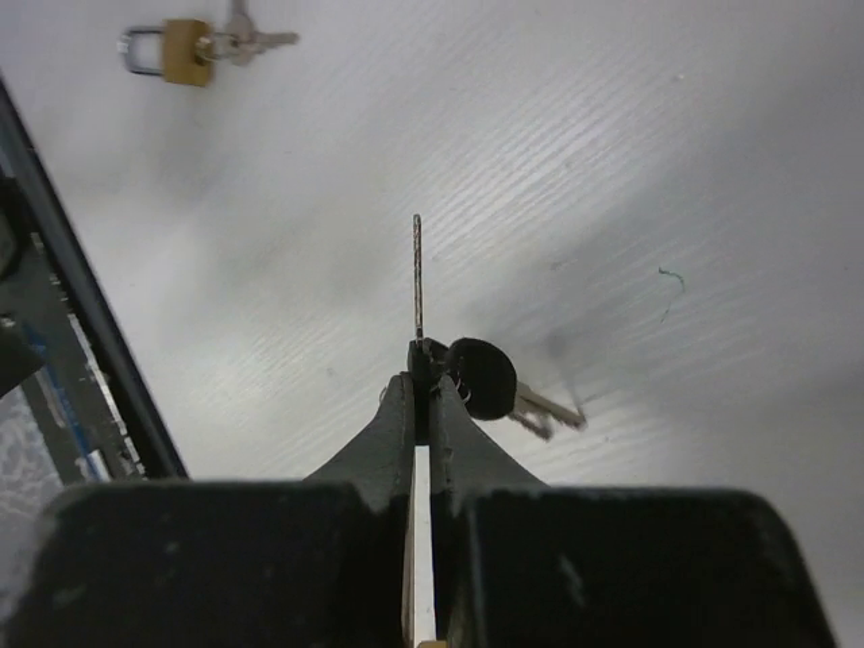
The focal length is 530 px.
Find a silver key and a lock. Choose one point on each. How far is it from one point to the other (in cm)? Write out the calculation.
Silver key: at (535, 412), depth ≈ 20.8 cm
Lock: at (186, 43), depth ≈ 25.2 cm
Offset in the image plane ≈ 23.3 cm
Depth offset = 25.2 - 20.8 = 4.4 cm
Straight-line distance = √(offset in the image plane² + depth offset²) = √(23.3² + 4.4²) = 23.7 cm
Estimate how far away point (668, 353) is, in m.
0.18
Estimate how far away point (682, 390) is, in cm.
17.9
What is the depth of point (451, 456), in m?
0.09
